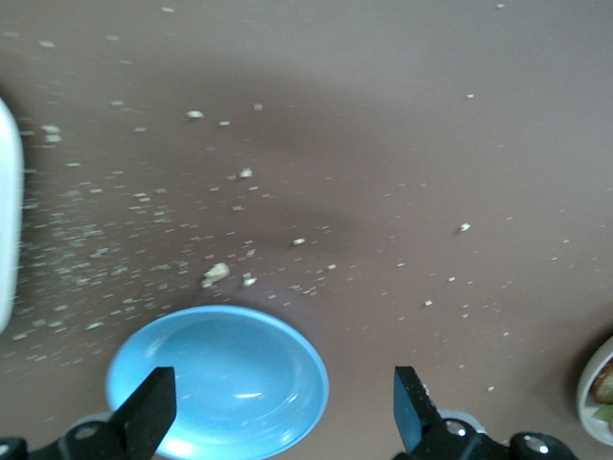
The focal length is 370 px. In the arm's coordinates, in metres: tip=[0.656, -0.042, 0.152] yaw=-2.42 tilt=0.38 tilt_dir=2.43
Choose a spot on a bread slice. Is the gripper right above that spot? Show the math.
Bread slice: pixel (597, 392)
Where the gripper would land: (285, 227)
Error right in the picture ≈ 0.308 m
Error up in the picture ≈ -0.189 m
Picture right, in the arm's axes = (cos(yaw), sin(yaw)) = (cos(-2.42), sin(-2.42)) = (-0.751, -0.661)
Picture up, in the arm's axes = (-sin(yaw), cos(yaw)) = (0.661, -0.751)
Move = error right · picture right + error up · picture up = 0.308 · (-0.751, -0.661) + (-0.189) · (0.661, -0.751) = (-0.356, -0.062) m
Goal = tip + move = (0.656, -0.042) + (-0.356, -0.062) = (0.300, -0.104) m
Distance to move = √((-0.356)² + (-0.062)²) = 0.361 m
Lined up (within 0.02 m)? 0.361 ≥ 0.02, so no
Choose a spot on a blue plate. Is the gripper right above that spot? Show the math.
Blue plate: pixel (252, 379)
Where the gripper would land: (285, 227)
Error right in the picture ≈ -0.040 m
Error up in the picture ≈ -0.158 m
Picture right, in the arm's axes = (cos(yaw), sin(yaw)) = (cos(-2.42), sin(-2.42)) = (-0.751, -0.661)
Picture up, in the arm's axes = (-sin(yaw), cos(yaw)) = (0.661, -0.751)
Move = error right · picture right + error up · picture up = -0.040 · (-0.751, -0.661) + (-0.158) · (0.661, -0.751) = (-0.074, 0.145) m
Goal = tip + move = (0.656, -0.042) + (-0.074, 0.145) = (0.582, 0.103) m
Distance to move = √((-0.074)² + 0.145²) = 0.163 m
Lined up (within 0.02 m)? 0.163 ≥ 0.02, so no
